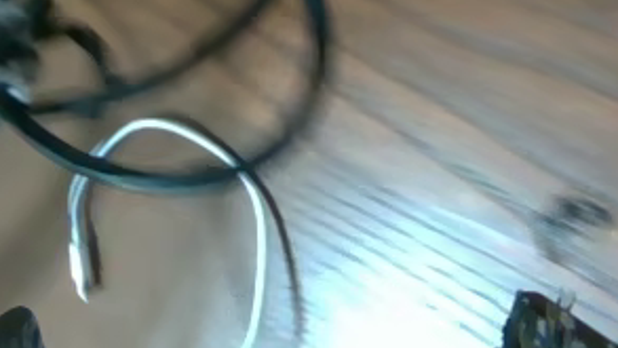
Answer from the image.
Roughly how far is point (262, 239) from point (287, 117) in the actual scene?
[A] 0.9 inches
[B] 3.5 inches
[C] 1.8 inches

C

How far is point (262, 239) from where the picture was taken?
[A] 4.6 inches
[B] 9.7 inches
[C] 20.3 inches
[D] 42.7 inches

B

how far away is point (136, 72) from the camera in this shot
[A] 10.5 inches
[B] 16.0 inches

A

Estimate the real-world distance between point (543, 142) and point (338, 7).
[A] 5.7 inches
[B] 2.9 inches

B

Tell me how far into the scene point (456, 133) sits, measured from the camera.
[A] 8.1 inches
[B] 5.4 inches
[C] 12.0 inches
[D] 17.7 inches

A

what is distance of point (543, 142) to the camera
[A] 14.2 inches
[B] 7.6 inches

B

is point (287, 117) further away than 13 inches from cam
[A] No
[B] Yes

A

